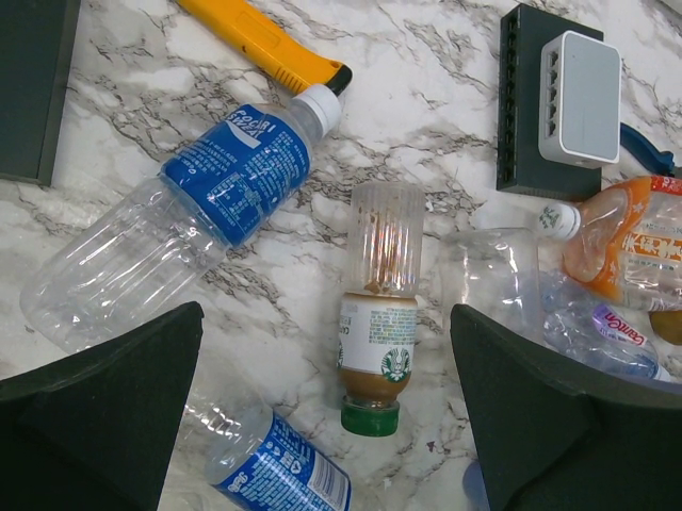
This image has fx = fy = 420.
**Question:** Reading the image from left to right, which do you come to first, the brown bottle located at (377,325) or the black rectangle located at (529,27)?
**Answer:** the brown bottle

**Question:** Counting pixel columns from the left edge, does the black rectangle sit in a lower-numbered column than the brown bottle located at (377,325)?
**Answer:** no

